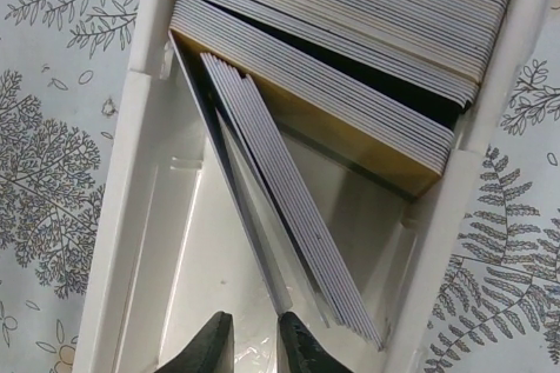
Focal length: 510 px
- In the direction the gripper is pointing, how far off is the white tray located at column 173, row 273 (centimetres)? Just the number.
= 4.6
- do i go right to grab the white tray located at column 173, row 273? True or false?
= False
